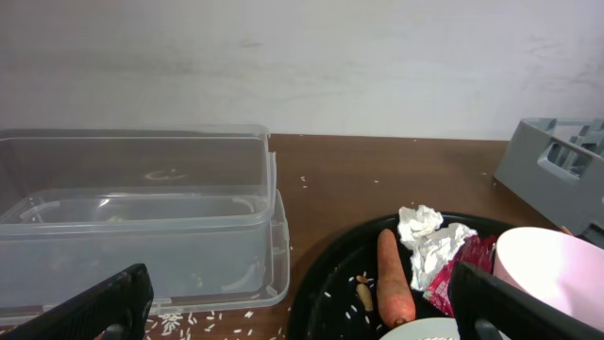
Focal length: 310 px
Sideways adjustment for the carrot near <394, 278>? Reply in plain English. The left/right displacement of the carrot near <394, 278> relative to the tool tip is 8.6 cm right.
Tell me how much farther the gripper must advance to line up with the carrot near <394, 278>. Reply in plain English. For the fingertips to be even with the carrot near <394, 278>, the arm must advance 13.8 cm.
